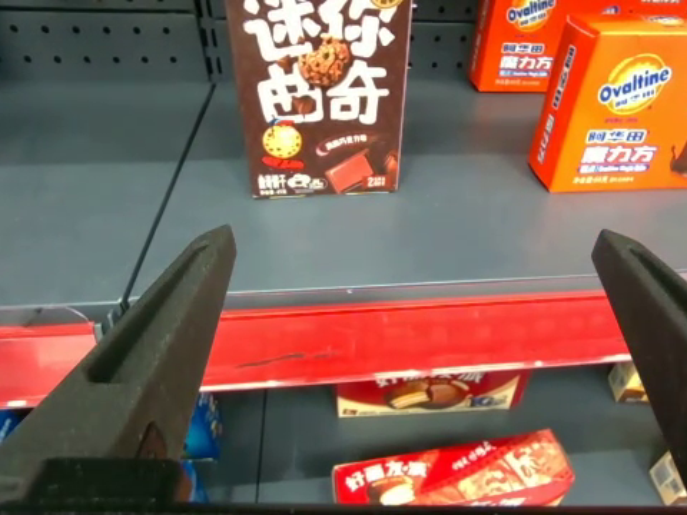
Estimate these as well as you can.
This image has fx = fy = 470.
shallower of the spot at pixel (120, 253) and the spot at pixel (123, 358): the spot at pixel (123, 358)
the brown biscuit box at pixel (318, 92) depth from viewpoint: 27.0 cm
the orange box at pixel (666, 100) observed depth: 26.6 cm
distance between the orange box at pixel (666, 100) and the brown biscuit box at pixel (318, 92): 21.1 cm
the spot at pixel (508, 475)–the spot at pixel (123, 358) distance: 48.8 cm
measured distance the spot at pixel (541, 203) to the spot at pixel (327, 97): 15.2 cm
